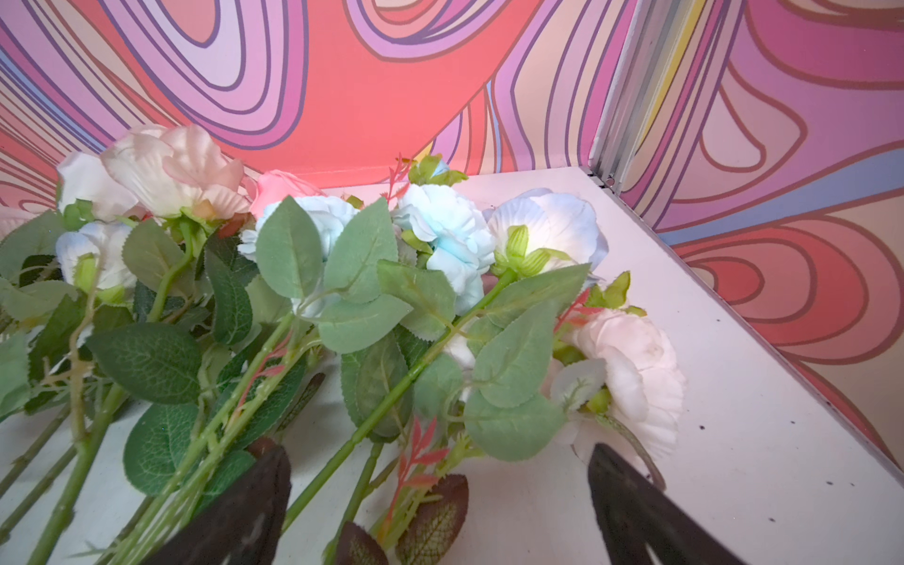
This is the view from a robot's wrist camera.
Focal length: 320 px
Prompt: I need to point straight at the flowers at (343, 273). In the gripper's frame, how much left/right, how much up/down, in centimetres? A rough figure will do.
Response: Left 4 centimetres, up 2 centimetres

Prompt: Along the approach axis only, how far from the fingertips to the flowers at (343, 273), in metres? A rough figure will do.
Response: 0.08 metres

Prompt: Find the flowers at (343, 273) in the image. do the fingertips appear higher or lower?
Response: Lower

